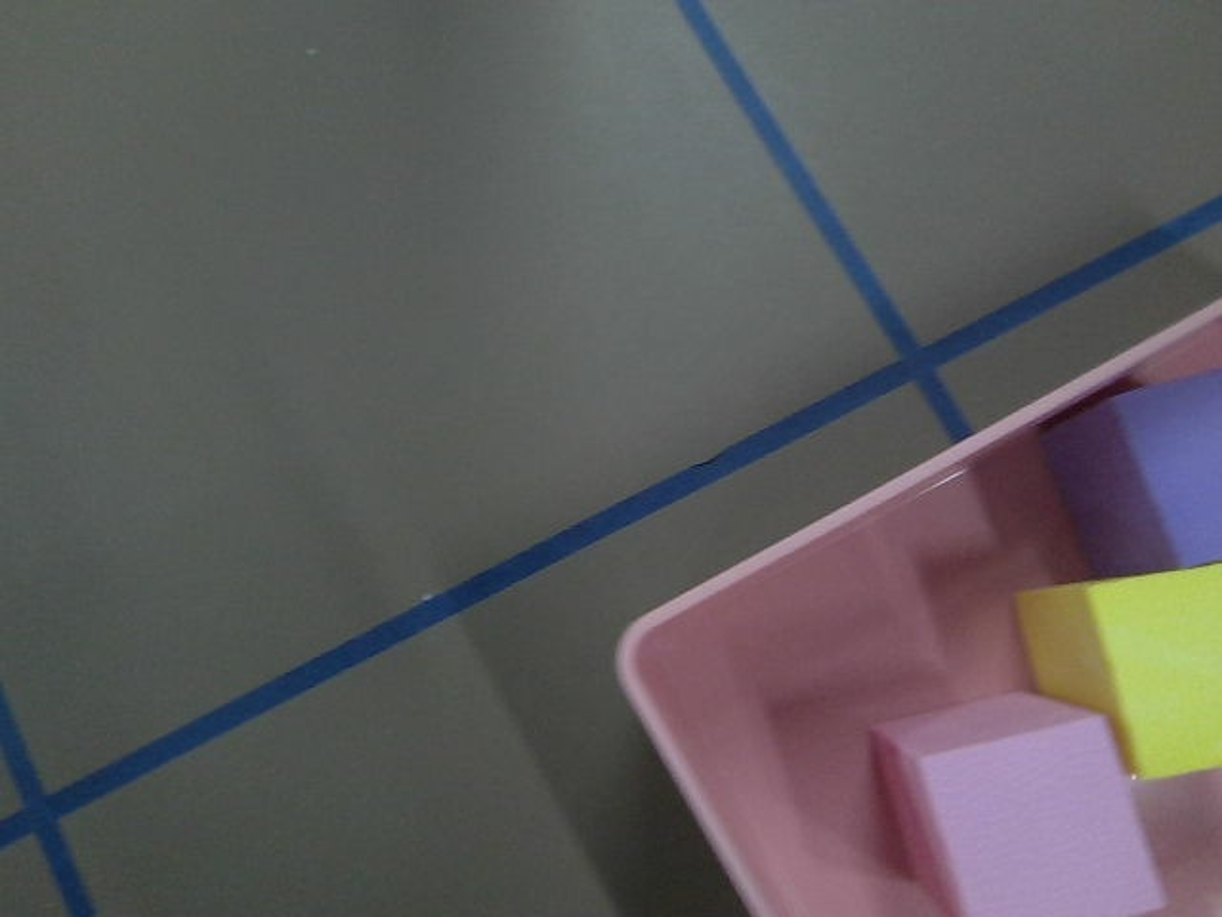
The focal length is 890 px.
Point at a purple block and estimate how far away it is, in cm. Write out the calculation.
Location: (1135, 463)
Edge pixels: (1128, 391), (1171, 568)
Size in pixels = √((1171 - 1128)² + (568 - 391)²) = 182 px
True size ≈ 6.1 cm
Depth = focal length · true size / size in pixels = 890 · 6.1 / 182 = 29.8 cm
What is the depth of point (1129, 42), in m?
0.389
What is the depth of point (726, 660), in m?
0.350
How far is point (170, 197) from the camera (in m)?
0.388
